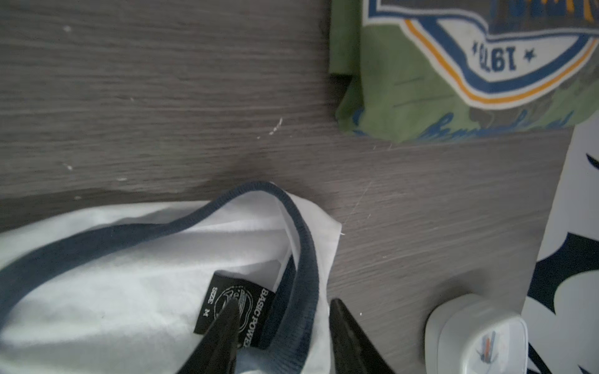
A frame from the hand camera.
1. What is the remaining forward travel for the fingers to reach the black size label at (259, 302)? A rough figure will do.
1 inch.
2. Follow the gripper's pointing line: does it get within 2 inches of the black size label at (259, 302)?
Yes.
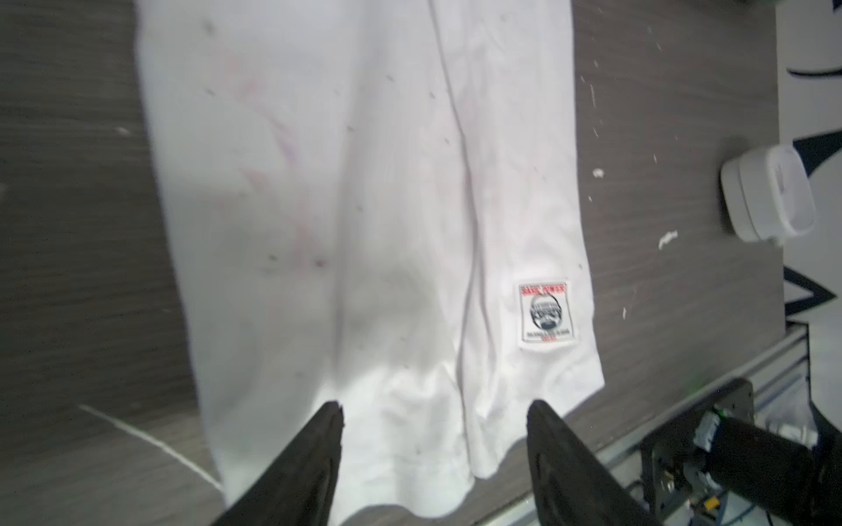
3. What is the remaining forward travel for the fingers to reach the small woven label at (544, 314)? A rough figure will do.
4 inches.
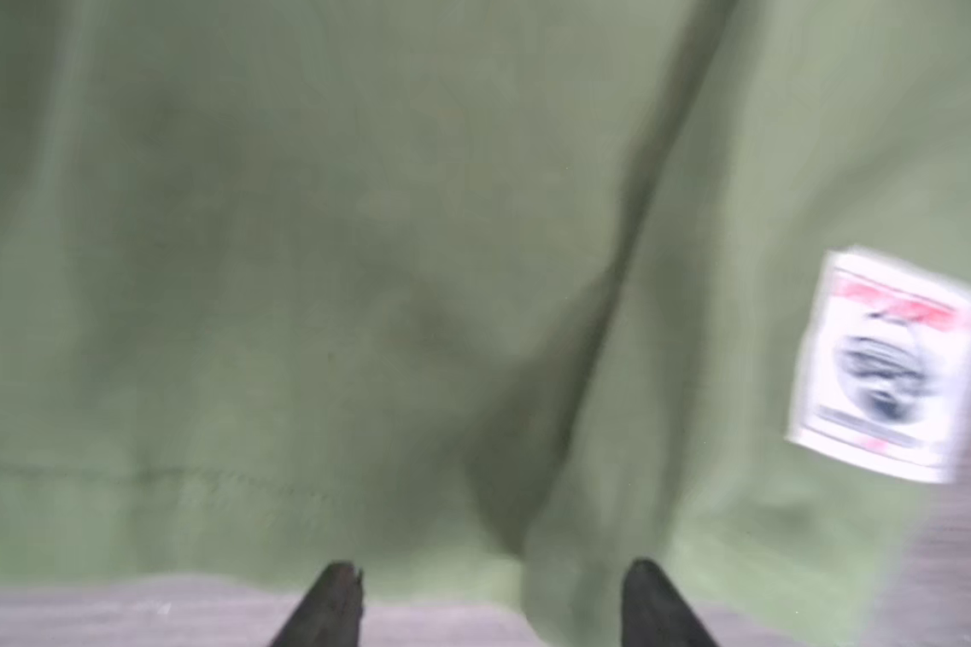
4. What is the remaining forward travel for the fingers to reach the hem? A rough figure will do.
1 inch.
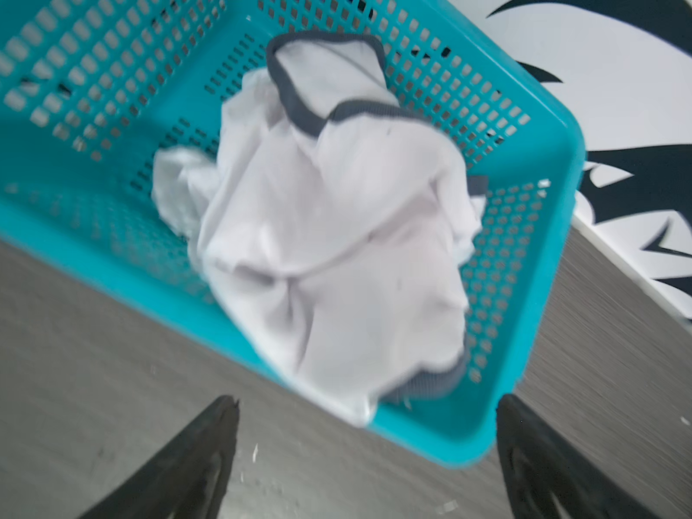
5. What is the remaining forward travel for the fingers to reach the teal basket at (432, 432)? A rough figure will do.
2 inches.
